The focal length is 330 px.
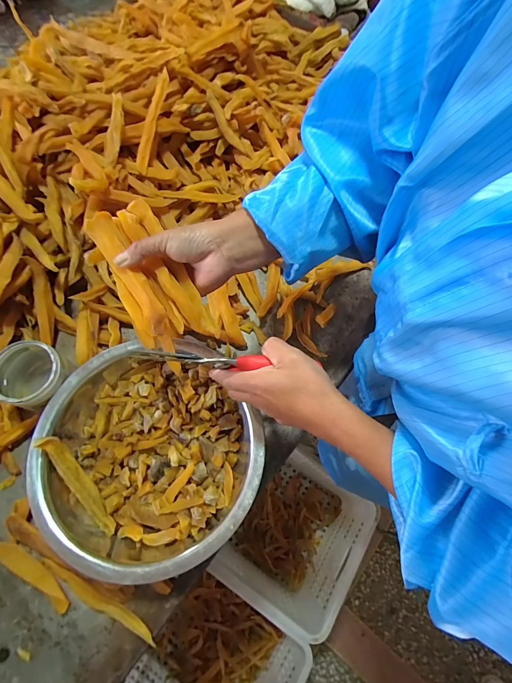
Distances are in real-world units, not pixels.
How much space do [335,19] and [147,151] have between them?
2.644 feet

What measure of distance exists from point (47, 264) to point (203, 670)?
1.150 m

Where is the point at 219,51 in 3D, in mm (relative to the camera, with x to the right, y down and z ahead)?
(-67, -540, 614)

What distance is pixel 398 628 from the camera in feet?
3.334

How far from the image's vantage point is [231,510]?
383mm

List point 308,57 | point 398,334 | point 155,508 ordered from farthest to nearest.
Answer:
point 308,57 → point 155,508 → point 398,334

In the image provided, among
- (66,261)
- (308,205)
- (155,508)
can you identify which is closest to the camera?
(308,205)

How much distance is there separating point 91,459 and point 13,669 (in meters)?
0.229

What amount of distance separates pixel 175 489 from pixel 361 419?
0.252 m

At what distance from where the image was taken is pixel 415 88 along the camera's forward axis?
243mm

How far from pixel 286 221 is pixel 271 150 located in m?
0.399

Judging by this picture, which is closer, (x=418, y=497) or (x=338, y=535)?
(x=418, y=497)

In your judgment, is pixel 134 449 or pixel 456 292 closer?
pixel 456 292

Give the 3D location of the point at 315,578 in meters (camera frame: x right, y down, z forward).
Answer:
(0.175, 0.697, 0.970)

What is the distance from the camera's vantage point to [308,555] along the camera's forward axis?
3.491 ft

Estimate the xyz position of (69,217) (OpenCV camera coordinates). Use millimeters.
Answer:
(-273, -180, 482)

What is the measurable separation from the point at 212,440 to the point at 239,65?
708mm

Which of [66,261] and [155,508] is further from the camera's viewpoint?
[66,261]

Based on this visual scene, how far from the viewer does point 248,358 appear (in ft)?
1.075

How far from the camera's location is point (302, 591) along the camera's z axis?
995 mm

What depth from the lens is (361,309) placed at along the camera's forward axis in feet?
1.825

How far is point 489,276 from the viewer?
0.551ft

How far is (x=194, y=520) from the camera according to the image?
0.384 m
